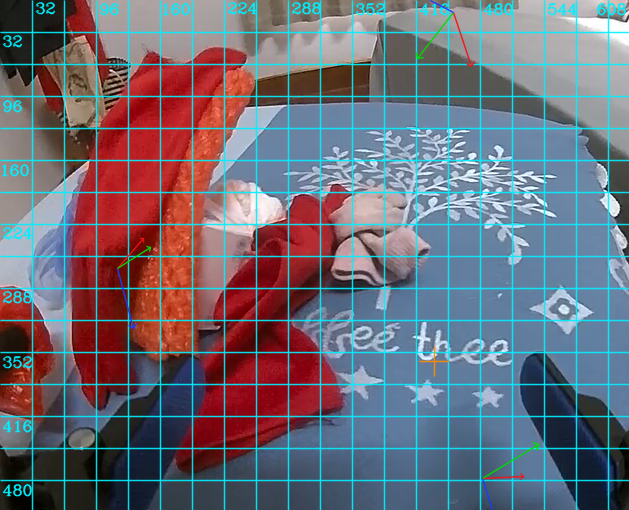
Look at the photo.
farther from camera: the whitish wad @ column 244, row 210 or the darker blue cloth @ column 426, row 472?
the whitish wad
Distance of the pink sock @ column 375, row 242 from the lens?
0.196 m
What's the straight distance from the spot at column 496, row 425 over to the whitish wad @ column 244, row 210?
0.172 m
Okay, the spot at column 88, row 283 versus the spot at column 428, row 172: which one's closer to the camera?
the spot at column 88, row 283
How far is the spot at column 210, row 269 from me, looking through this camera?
0.185 m
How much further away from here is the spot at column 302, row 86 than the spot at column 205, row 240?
1.831 m
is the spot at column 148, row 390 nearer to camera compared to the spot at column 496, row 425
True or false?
false
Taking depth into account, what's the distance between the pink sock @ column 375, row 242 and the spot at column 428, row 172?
0.122 m
